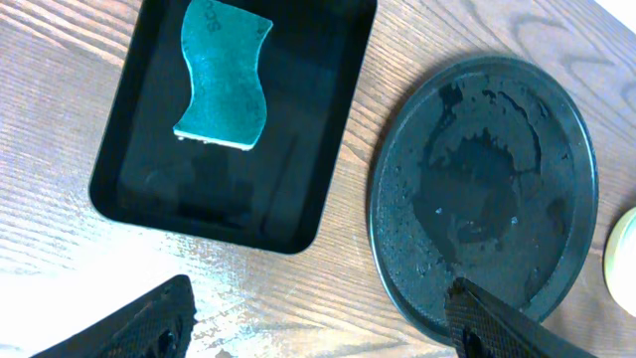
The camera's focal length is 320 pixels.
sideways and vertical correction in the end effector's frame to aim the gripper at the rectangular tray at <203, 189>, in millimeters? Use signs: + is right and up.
-110, -68
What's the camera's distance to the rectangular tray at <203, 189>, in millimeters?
301
